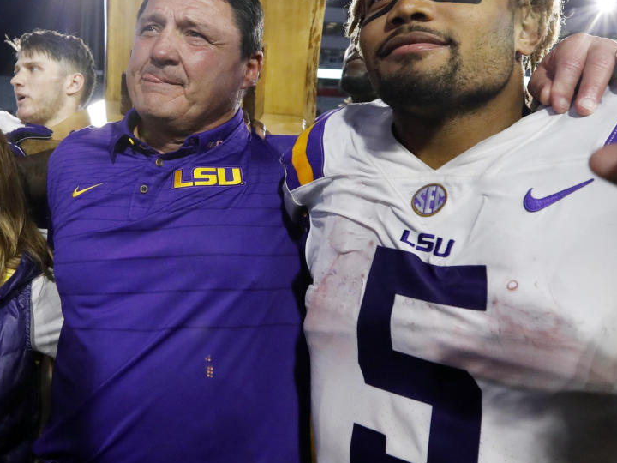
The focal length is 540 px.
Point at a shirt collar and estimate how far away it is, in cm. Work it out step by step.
Position in the image: (188, 145)
Edge pixels: (111, 140), (248, 135)
Apparent span = √((248 - 111)² + (140 - 135)²) = 137 px
Physical span ≈ 21.3 cm
Distance = focal length × physical span / apparent span = 540 × 21.3 / 137 = 84.0 cm
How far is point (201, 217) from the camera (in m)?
0.751
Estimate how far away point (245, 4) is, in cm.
88.4
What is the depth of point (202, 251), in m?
0.728
